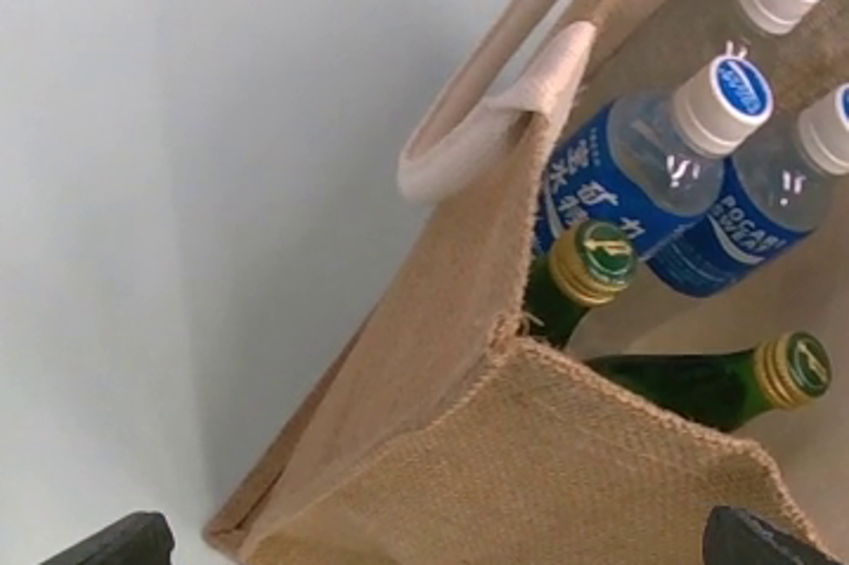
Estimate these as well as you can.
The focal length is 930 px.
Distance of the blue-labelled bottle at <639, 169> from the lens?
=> 36.1 cm
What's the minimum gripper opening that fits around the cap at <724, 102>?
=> 3.6 cm
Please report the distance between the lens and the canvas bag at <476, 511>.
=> 28.3 cm
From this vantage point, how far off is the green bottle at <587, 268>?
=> 31.2 cm
